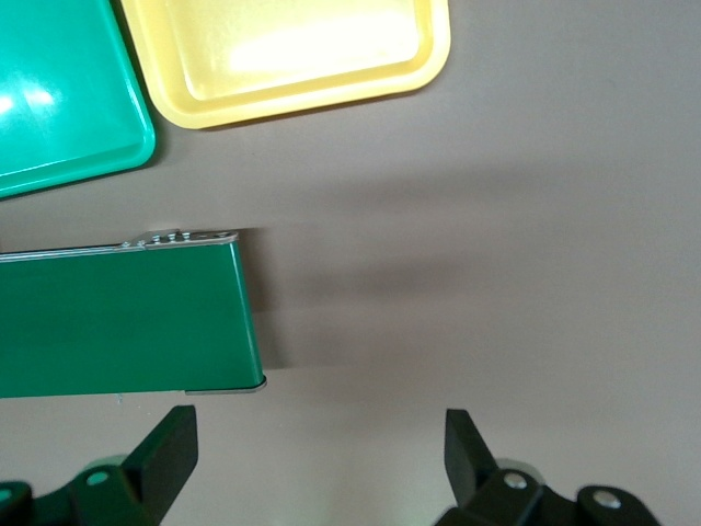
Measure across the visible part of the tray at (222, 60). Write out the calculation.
Physical size ≈ 26.0 cm
Edge pixels: (141, 64), (443, 64)
Size in pixels = 443 − 141 = 302 px
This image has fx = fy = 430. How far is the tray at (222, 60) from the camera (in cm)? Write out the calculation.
Depth = focal length × physical size ÷ size in pixels = 430 × 26.0 ÷ 302 = 37.0 cm
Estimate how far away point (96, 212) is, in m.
0.448
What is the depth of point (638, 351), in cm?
45.5
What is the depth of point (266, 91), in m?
0.387
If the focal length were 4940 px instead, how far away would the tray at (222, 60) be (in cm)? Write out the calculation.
Depth = focal length × physical size ÷ size in pixels = 4940 × 26.0 ÷ 302 = 425.3 cm
